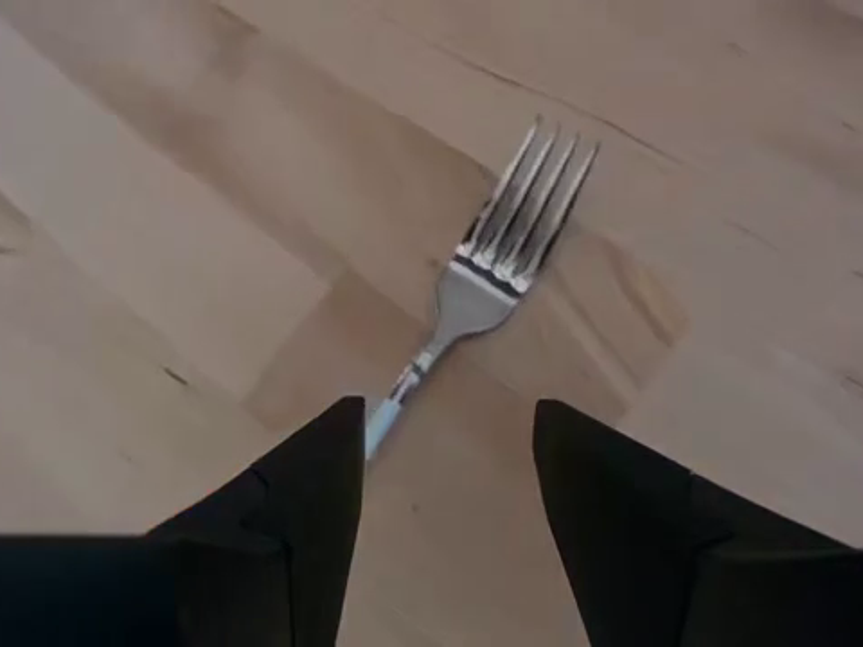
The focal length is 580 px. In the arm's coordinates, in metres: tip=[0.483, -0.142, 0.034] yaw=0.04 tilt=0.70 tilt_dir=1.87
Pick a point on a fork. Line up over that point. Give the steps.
Fork: at (489, 275)
Going straight down, the gripper lands at: (480, 451)
Offset right in the picture: about 0.005 m
Offset up in the picture: about 0.043 m
Picture right, in the arm's axes = (cos(yaw), sin(yaw)) = (cos(0.04), sin(0.04)) = (0.999, 0.040)
Picture up, in the arm's axes = (-sin(yaw), cos(yaw)) = (-0.040, 0.999)
Move = offset right * picture right + offset up * picture up = 0.005 * (0.999, 0.040) + 0.043 * (-0.040, 0.999) = (0.003, 0.043) m
Target = tip + move = (0.483, -0.142) + (0.003, 0.043) = (0.486, -0.099) m
Distance to move = sqrt(0.003^2 + 0.043^2) = 0.043 m
Lined up already (within 0.02 m)? 0.043 >= 0.02, so no
